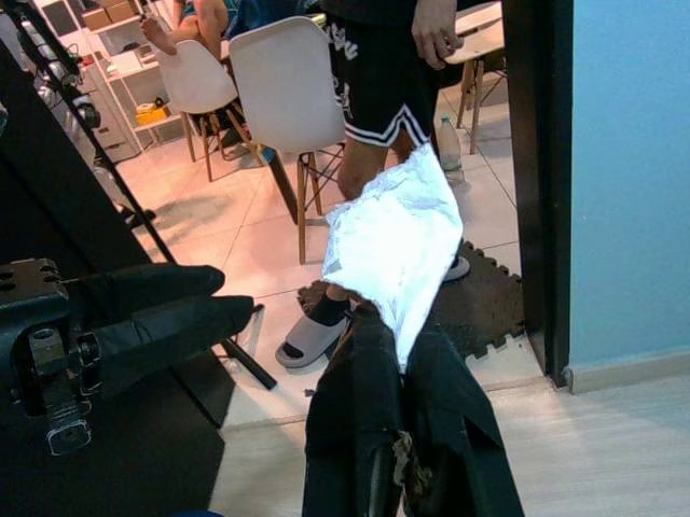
Question: How far does the tissue at <397, 240> sit from point <427, 155>?
Answer: 3.3 cm

Question: nearer the camera? point <507, 399> or the tissue at <397, 240>
Answer: the tissue at <397, 240>

Question: What's the straight distance from point <390, 125> over to point <566, 147>?
Answer: 31.5 cm

Question: Which object has the greater depth, point <390, 183> or point <390, 125>?
Answer: point <390, 125>

Question: Compute the norm of the vector from point <390, 183> to point <277, 396>.
Answer: 105.0 cm

